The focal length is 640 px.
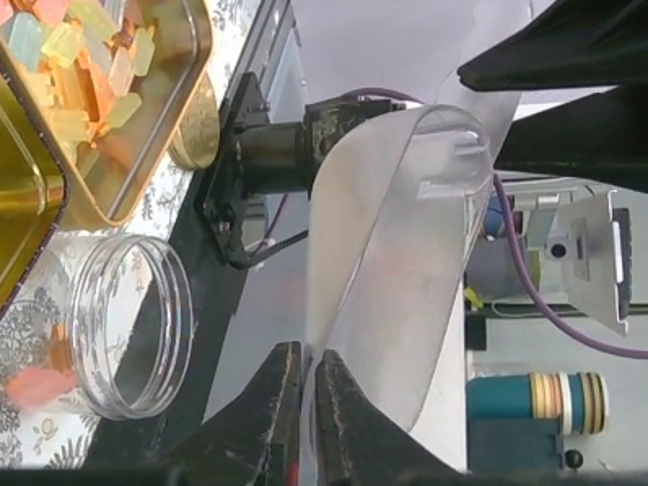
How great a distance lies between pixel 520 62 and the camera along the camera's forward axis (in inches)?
8.21

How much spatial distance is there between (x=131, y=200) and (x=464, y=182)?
165 millimetres

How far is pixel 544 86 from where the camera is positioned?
8.13 inches

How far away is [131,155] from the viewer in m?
0.320

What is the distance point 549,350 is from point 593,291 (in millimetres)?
2152

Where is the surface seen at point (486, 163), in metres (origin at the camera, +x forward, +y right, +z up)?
(0.191, 0.048, 0.023)

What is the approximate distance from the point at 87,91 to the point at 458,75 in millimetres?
195

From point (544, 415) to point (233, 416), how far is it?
271.2cm

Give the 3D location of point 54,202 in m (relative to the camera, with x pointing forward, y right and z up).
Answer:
(0.238, -0.101, 0.015)

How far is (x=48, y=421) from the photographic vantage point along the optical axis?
12.00 inches

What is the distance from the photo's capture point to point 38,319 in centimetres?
30.4

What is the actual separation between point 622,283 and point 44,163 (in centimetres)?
77.7

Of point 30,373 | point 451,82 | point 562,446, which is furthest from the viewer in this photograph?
point 562,446

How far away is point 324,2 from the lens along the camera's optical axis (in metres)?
0.767

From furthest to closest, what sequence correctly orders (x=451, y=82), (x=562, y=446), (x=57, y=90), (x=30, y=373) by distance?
(x=562, y=446) > (x=57, y=90) > (x=30, y=373) > (x=451, y=82)

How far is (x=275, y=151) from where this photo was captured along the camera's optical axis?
54.4 centimetres

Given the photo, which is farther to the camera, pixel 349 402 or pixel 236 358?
pixel 236 358

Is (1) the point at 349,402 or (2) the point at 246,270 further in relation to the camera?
(2) the point at 246,270

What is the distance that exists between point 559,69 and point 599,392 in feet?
8.794

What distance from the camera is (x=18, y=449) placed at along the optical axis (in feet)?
0.927

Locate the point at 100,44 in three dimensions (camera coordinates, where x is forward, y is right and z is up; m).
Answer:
(0.345, -0.120, 0.106)

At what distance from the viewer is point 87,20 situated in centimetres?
33.3

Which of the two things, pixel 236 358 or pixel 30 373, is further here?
pixel 236 358
